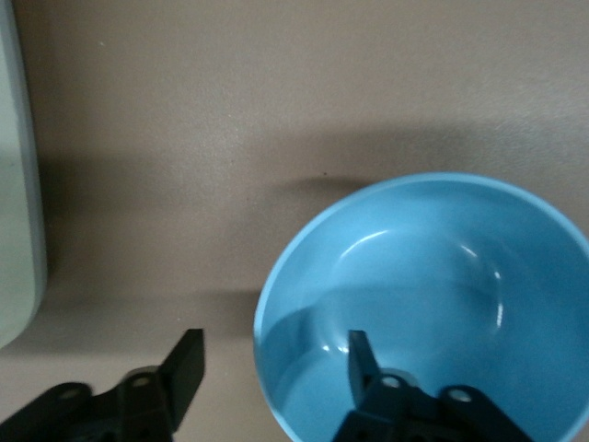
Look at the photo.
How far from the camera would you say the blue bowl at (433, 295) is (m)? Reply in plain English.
I'd say 0.183 metres.
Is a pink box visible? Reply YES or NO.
NO
